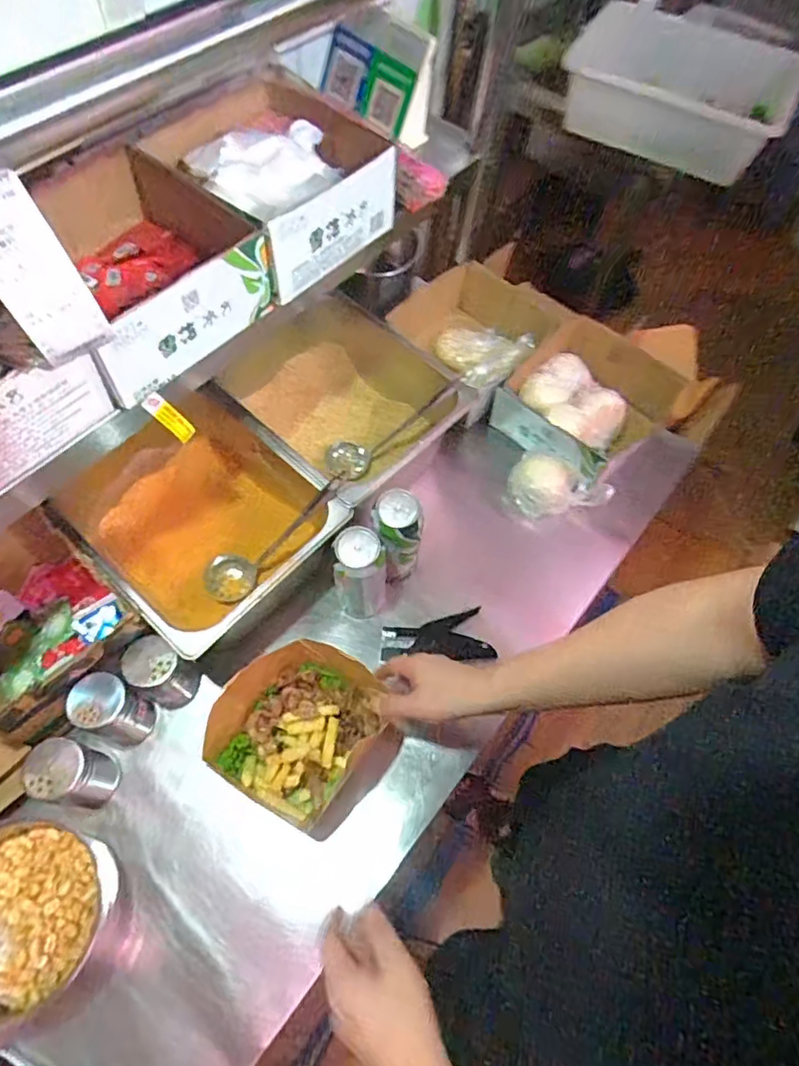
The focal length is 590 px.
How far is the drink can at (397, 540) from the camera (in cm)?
77.8
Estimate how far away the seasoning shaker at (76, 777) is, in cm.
67.5
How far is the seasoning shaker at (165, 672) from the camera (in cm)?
72.7
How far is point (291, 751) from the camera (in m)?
0.672
